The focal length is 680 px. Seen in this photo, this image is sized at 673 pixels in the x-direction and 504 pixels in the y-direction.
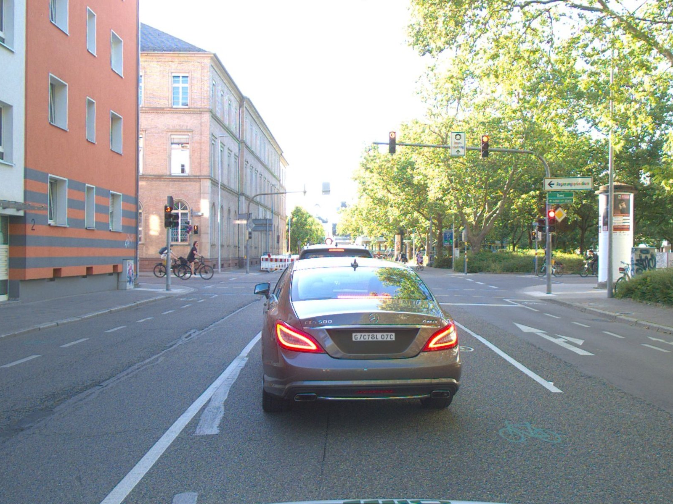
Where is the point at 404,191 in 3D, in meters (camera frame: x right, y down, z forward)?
(6.83, -5.80, 68.43)

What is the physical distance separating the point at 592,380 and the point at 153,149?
40039mm

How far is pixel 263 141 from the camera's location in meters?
69.6

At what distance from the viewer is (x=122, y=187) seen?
25.7 metres

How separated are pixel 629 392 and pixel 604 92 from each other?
53.2ft

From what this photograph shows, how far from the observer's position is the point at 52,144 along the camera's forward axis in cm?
1966

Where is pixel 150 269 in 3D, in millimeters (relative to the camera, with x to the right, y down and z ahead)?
(-12028, 1081, 44420)

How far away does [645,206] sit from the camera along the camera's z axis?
160 ft

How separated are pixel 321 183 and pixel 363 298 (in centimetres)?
4243

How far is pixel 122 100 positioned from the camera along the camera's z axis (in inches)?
1010

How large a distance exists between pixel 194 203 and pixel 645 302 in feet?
102

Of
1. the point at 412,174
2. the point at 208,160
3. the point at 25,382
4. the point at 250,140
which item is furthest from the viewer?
the point at 412,174

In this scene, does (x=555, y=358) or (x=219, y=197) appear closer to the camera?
(x=555, y=358)

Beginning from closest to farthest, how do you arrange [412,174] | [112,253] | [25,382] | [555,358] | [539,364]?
[25,382] → [539,364] → [555,358] → [112,253] → [412,174]

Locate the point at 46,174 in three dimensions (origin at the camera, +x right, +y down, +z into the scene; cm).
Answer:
(-809, -205, 1929)

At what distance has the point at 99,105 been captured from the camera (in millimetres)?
23214

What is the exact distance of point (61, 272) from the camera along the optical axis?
2042 cm

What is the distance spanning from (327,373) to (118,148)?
22.2 m

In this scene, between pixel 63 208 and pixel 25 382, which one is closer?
pixel 25 382

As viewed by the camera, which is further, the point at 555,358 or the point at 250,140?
the point at 250,140

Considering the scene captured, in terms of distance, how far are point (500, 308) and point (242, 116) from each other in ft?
137

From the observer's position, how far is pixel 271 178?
7680 centimetres

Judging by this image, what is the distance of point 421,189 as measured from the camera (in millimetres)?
65625
